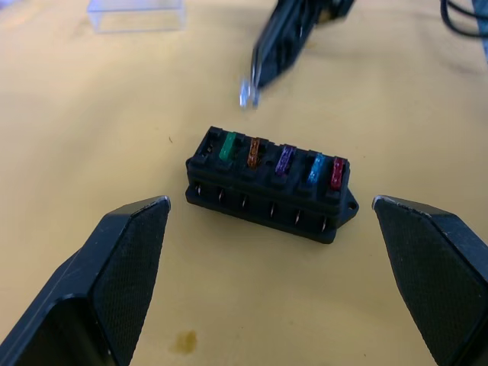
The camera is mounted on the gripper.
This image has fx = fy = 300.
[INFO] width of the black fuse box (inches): 1.9
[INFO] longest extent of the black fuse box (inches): 4.0
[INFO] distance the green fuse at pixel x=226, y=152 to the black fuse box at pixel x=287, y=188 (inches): 1.6
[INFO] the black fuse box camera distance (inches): 6.4
